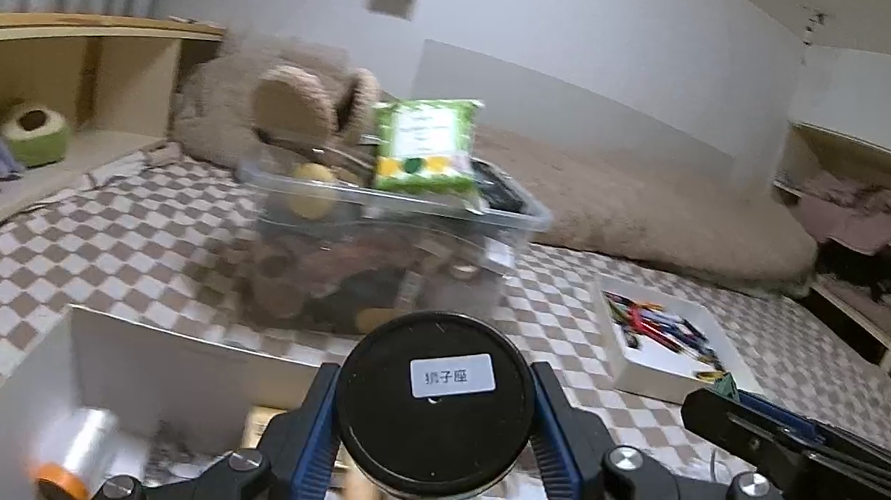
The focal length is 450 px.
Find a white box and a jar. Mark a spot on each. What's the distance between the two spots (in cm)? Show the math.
White box: at (160, 344), depth ~ 26.9 cm
Jar: at (436, 417), depth ~ 9.8 cm
Gap across the image ~ 19.3 cm
Depth gap = 26.9 - 9.8 = 17.1 cm
Straight-line distance = sqrt(gap across the image**2 + depth gap**2) = sqrt(19.3**2 + 17.1**2) = 25.8 cm
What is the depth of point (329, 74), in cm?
106.8
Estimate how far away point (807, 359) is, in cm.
77.2
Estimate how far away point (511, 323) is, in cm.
67.4
